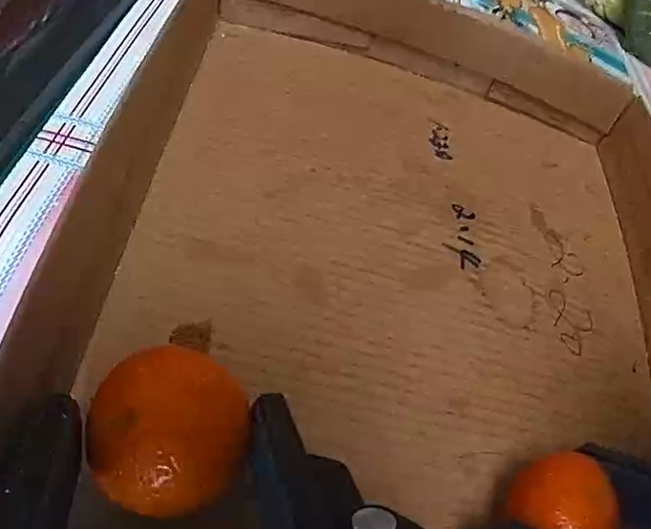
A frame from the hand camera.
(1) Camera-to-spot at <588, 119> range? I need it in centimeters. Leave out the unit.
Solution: 25.9
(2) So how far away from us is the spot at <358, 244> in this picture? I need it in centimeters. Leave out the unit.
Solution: 18.3
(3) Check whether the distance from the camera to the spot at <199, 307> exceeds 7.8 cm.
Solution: yes
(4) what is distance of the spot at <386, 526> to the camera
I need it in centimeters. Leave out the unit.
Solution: 8.1
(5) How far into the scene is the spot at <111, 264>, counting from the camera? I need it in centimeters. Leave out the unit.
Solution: 14.7
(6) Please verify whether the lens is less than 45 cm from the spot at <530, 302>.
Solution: yes
